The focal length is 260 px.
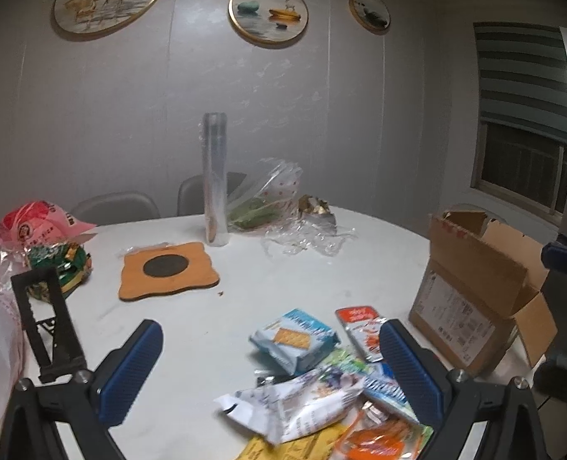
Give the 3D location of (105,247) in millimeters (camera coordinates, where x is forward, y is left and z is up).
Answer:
(512, 426, -35)

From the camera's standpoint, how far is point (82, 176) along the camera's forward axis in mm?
859

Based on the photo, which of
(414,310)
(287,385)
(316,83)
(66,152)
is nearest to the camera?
(287,385)

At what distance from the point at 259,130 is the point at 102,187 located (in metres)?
0.754

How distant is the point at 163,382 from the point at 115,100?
108.4 centimetres

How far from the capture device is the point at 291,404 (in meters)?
0.169

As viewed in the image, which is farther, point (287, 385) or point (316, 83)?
point (316, 83)

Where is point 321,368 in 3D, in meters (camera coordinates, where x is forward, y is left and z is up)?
(0.208, -0.036, -0.125)

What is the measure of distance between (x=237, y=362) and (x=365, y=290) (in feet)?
0.839

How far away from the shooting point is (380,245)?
0.605 metres

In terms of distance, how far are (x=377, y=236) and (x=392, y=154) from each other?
101.9 centimetres

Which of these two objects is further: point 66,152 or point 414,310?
point 66,152

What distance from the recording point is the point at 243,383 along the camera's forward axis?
0.241 metres

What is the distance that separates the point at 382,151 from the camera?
1.405 metres

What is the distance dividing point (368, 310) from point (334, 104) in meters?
1.123

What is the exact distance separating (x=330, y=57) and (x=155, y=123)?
35.13 inches

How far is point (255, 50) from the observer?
945 mm

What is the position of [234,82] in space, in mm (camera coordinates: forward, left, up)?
(979, 206, 648)

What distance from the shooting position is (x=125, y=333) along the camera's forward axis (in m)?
0.282

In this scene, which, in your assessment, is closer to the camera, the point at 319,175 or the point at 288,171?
the point at 288,171

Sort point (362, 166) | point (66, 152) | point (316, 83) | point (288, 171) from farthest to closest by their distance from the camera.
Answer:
point (362, 166) > point (316, 83) > point (66, 152) > point (288, 171)

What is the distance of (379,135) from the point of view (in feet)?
4.448

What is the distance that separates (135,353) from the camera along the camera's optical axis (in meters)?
0.074
